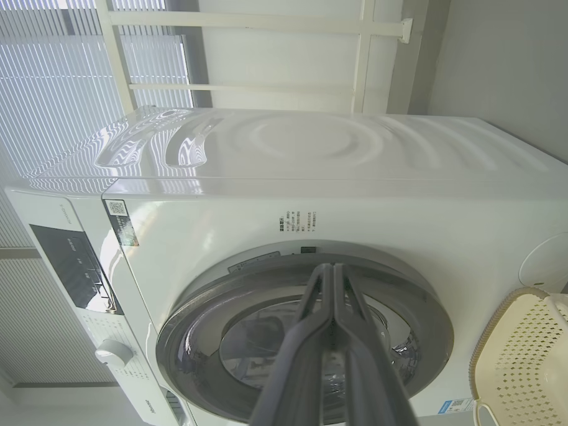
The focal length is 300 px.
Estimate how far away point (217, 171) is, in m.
0.39
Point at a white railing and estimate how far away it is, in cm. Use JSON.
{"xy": [296, 23], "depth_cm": 90.5}
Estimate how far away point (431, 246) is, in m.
0.41
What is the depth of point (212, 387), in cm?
50.9
